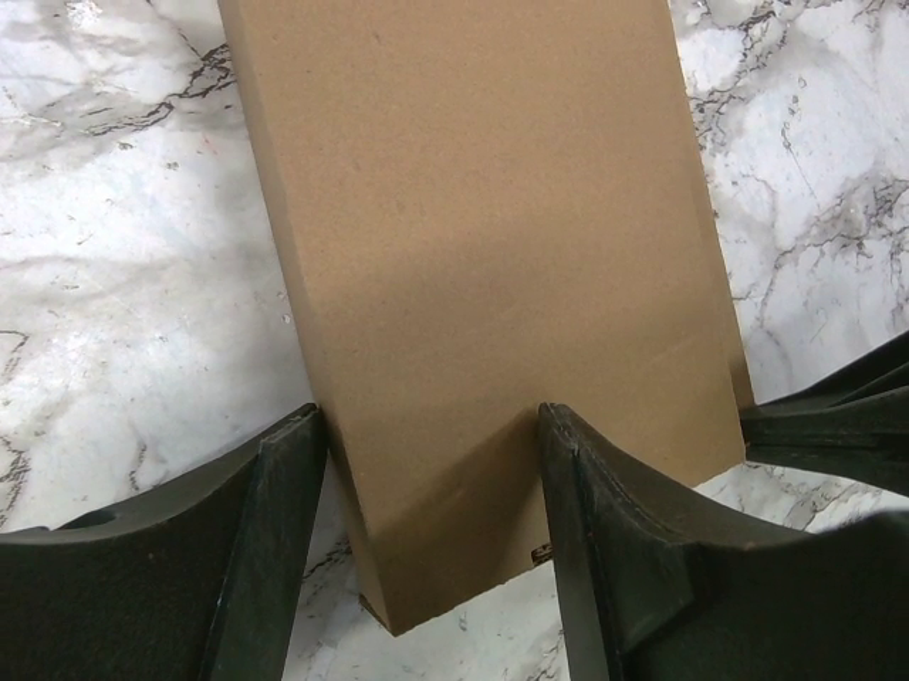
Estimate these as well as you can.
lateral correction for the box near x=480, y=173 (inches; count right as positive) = 0.5
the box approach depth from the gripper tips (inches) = 1.9
